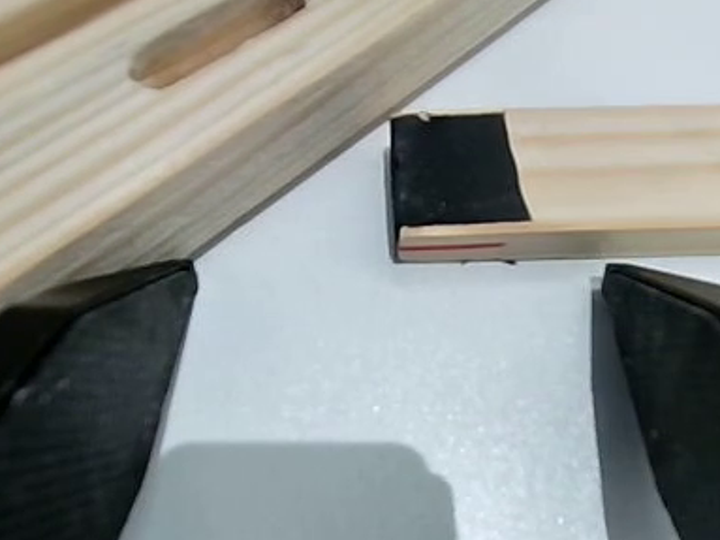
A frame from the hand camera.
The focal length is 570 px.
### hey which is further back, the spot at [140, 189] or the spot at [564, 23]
The spot at [564, 23].

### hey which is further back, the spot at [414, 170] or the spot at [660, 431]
The spot at [414, 170].

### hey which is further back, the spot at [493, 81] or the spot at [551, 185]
The spot at [493, 81].

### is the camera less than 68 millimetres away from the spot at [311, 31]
No.

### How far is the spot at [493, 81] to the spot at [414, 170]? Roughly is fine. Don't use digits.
Forty-two millimetres.

